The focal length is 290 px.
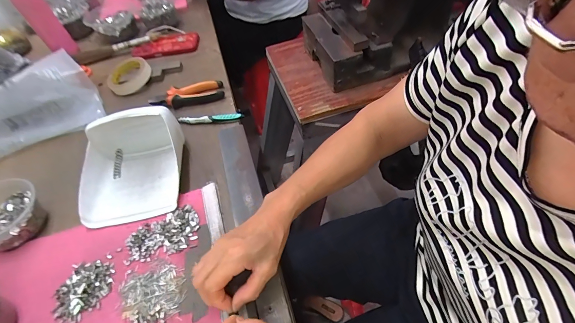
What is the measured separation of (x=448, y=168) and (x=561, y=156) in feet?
0.333

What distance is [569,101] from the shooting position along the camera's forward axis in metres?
0.088

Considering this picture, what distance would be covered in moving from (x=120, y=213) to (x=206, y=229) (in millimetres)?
142

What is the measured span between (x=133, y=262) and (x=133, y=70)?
1.582 ft

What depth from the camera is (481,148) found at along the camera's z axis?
0.258m

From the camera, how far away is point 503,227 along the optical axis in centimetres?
23.4

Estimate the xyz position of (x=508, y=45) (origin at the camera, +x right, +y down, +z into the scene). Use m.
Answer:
(0.174, -0.092, 0.231)

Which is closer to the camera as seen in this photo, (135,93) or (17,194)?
(17,194)

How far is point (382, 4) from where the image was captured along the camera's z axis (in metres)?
0.622

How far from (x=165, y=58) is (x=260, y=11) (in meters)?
0.459

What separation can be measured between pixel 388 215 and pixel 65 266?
51.4 centimetres

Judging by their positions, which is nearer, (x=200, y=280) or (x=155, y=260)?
(x=200, y=280)

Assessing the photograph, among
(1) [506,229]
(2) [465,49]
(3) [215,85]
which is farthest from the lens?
(3) [215,85]

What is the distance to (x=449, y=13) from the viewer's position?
60.8cm

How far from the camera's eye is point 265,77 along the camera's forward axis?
1.300 m

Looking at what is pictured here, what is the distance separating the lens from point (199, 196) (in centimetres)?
45.3

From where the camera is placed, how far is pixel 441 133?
0.319 metres

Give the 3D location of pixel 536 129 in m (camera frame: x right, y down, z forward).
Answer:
(0.176, -0.022, 0.207)

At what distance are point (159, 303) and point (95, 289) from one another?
0.298 feet

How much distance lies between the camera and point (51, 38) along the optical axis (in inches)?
30.61

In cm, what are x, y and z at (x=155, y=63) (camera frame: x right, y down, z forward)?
(-31.8, -23.6, 70.7)

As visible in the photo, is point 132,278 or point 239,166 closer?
point 132,278

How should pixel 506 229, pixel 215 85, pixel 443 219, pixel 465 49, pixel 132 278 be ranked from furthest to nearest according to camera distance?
1. pixel 215 85
2. pixel 132 278
3. pixel 443 219
4. pixel 465 49
5. pixel 506 229
